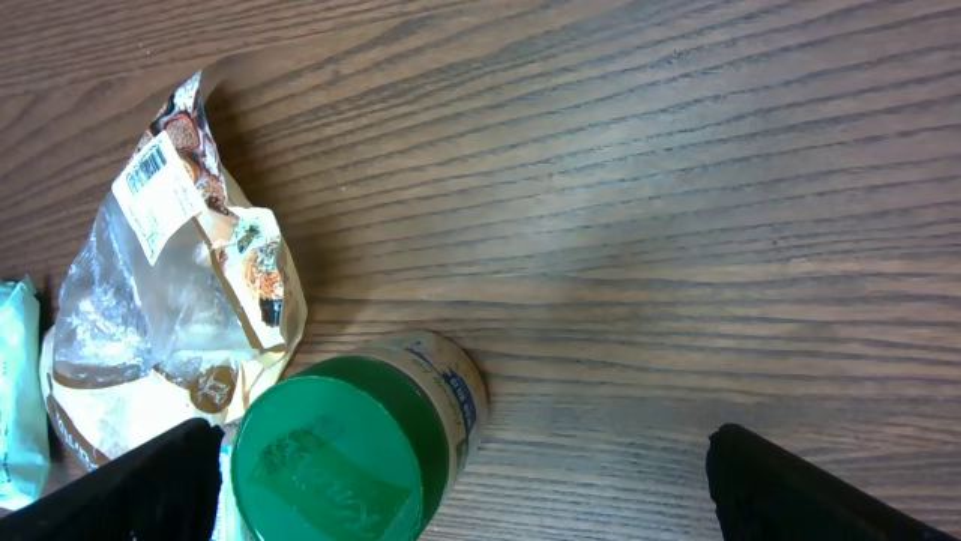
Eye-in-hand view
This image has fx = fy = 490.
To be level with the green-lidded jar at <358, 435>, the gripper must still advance 3.7 cm.
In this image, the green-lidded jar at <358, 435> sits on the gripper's left.
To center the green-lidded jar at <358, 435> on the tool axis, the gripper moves 3.5 cm left and 3.3 cm down.
